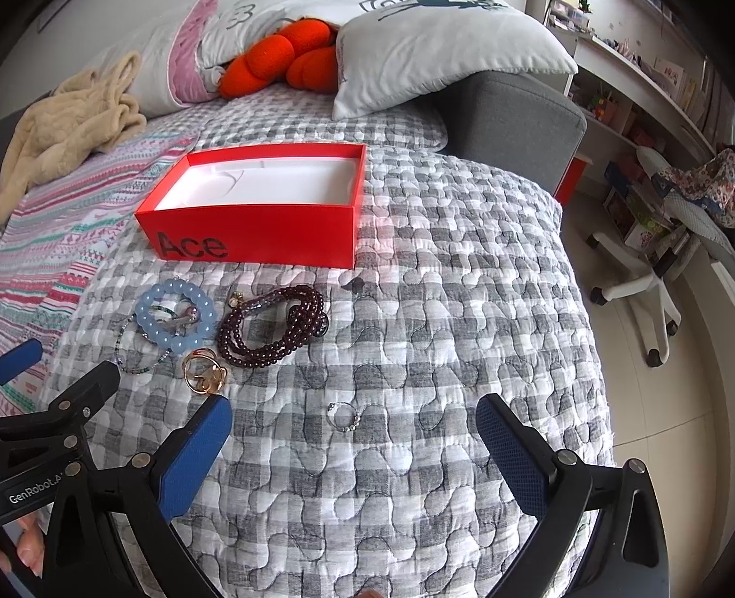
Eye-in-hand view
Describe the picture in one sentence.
Open gripper jaws hover over a grey and white checked quilt with bracelets, a small ring-shaped piece of jewellery and an open red box on it.
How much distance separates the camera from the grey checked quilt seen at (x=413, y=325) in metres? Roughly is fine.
0.19m
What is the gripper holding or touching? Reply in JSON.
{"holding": null, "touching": null}
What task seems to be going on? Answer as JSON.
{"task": "picking up jewellery, probably to put it in the red box"}
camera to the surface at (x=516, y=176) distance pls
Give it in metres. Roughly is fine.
0.34m
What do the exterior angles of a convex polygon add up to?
They add up to 360 degrees, taking one at each vertex.
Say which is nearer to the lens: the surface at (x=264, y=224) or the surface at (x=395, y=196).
the surface at (x=264, y=224)
